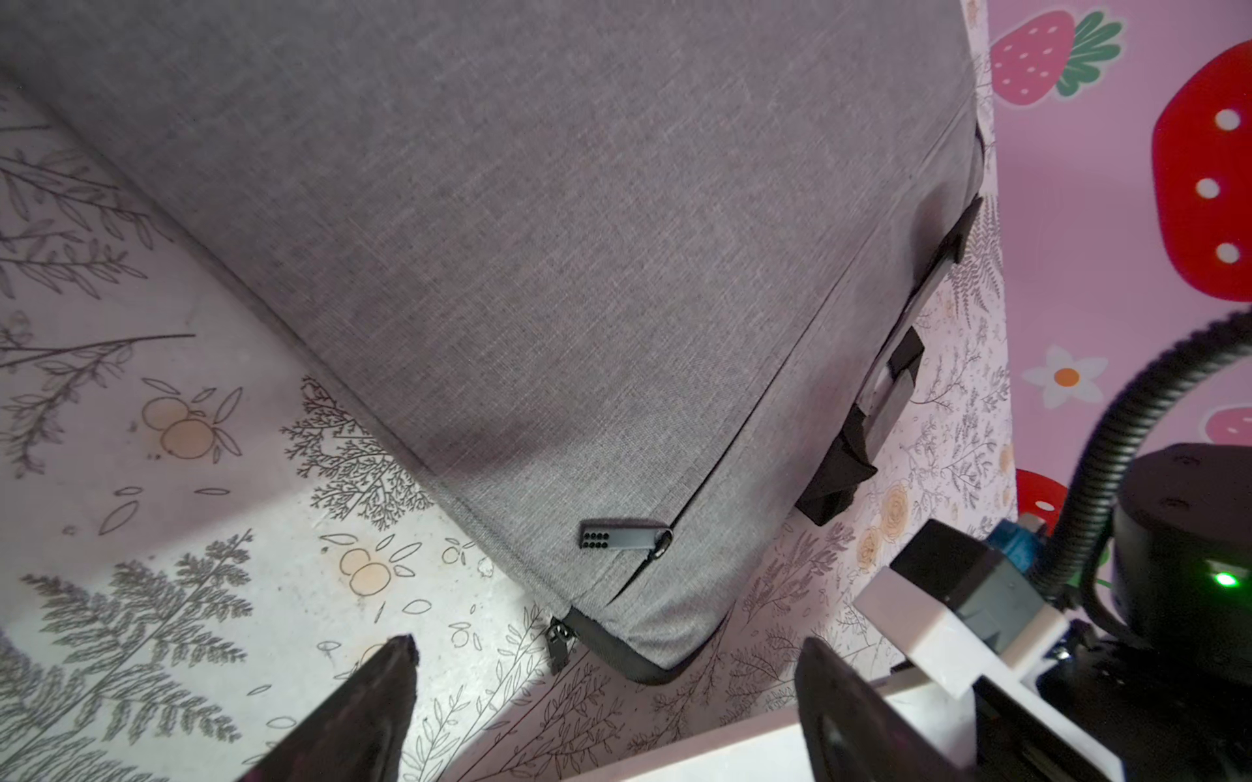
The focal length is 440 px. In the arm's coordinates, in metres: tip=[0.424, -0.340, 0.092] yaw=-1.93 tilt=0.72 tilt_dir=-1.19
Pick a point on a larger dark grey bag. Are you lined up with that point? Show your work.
Larger dark grey bag: pixel (584, 229)
Spot straight below the gripper: (538, 587)
Offset right in the picture ≈ 0.010 m
Offset up in the picture ≈ 0.098 m
Picture right, in the arm's axes = (cos(yaw), sin(yaw)) = (cos(-1.93), sin(-1.93)) = (-0.352, -0.936)
Picture up, in the arm's axes = (-sin(yaw), cos(yaw)) = (0.936, -0.352)
Move = offset right · picture right + offset up · picture up = 0.010 · (-0.352, -0.936) + 0.098 · (0.936, -0.352) = (0.088, -0.044) m
Target = tip + move = (0.424, -0.340) + (0.088, -0.044) = (0.512, -0.384) m
Length of the move = √(0.088² + (-0.044)²) = 0.098 m
Lined up (within 0.02 m)? 0.098 ≥ 0.02, so no
